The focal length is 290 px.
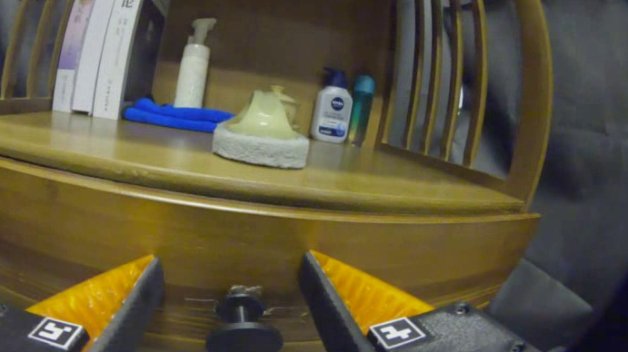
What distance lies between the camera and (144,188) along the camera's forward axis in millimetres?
126

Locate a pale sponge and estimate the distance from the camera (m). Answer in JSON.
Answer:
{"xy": [262, 145], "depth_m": 0.188}

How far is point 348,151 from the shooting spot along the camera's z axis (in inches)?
15.36

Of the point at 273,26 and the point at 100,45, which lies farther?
the point at 273,26

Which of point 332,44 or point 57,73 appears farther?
point 332,44

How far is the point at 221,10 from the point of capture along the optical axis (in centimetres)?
40.5

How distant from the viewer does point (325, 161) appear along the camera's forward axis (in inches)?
10.52

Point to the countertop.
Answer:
(154, 153)

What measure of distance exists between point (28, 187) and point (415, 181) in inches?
10.63

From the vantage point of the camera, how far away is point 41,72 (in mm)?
211

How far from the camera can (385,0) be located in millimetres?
478

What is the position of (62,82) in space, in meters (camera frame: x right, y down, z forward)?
(-0.306, -0.130, 0.244)

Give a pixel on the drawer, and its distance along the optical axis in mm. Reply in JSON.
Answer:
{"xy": [191, 240], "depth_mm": 130}

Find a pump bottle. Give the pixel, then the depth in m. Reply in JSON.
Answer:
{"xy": [194, 65], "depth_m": 0.377}

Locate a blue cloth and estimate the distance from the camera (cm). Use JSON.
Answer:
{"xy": [175, 115], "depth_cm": 31.1}

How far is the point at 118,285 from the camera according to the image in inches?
3.77

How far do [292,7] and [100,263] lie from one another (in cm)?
51.7

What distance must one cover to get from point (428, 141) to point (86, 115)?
0.464m

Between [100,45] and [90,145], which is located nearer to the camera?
[90,145]

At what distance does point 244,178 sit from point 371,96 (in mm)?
407

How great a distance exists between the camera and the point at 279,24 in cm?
44.1

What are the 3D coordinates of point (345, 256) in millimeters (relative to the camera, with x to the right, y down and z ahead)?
(20, 51, 157)
